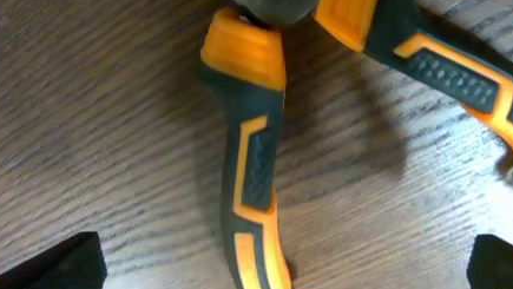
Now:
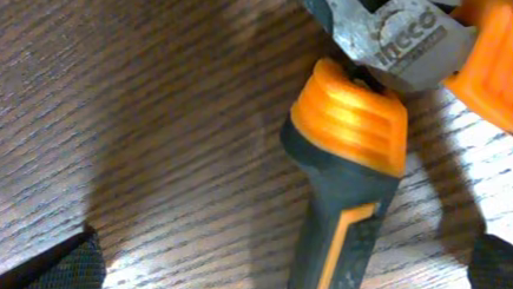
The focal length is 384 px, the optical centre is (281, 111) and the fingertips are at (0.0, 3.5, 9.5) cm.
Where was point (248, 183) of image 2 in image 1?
[187, 120]
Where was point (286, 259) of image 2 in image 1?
[220, 180]
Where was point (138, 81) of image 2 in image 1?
[91, 37]
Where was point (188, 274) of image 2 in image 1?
[147, 205]
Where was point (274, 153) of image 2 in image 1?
[202, 95]
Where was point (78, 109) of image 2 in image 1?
[49, 62]
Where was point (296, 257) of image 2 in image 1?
[223, 174]
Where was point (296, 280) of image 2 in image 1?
[224, 193]
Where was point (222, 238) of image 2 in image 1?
[171, 171]
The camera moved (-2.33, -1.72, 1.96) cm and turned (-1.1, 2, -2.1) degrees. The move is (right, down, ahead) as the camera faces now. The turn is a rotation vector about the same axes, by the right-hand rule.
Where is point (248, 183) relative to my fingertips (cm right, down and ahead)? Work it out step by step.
Same point in image 1: (187, 120)
Lens distortion: small
Without the rotation = (187, 120) rotated by (1.1, -2, 2.1) degrees = (173, 109)
Disparity in x = 173 − 248 = -75 px
Pixels from centre = 173 − 281 = -108 px
Depth = (focal length × move right − pixels from centre × move ahead) / disparity = (384 × (-2.33) − (-108) × 1.96) / (-75) = (-894.72 − (-211.68)) / (-75) = -683.04 / (-75) = 9.1 cm
Right of the camera = (x − centre x) × depth / focal length = (248 − 281) × 9.1 / 384 = -0.8 cm
Down from the camera = (y − centre y) × depth / focal length = (183 − 111) × 9.1 / 384 = 1.7 cm
Offset = (right, down, depth) − fingertips = (-0.8, 1.7, 9.1) − (0.0, 3.5, 9.5) = (-0.8, -1.8, -0.4) cm
Is that point where the fingertips would close? maybe
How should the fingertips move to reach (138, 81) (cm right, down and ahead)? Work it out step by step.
Same point in image 1: (91, 37)
Lens distortion: small
Without the rotation = (91, 37) rotated by (1.1, -2, 2.1) degrees = (76, 21)
Disparity in x = 76 − 138 = -62 px
Pixels from centre = 76 − 281 = -205 px
Depth = (focal length × move right − pixels from centre × move ahead) / disparity = (384 × (-2.33) − (-205) × 1.96) / (-62) = (-894.72 − (-401.8)) / (-62) = -492.92 / (-62) = 8.0 cm
Right of the camera = (x − centre x) × depth / focal length = (138 − 281) × 8.0 / 384 = -3.0 cm
Down from the camera = (y − centre y) × depth / focal length = (81 − 111) × 8.0 / 384 = -0.6 cm
Offset = (right, down, depth) − fingertips = (-3.0, -0.6, 8.0) − (0.0, 3.5, 9.5) = (-3.0, -4.1, -1.5) cm
Is that point where the fingertips would close? no
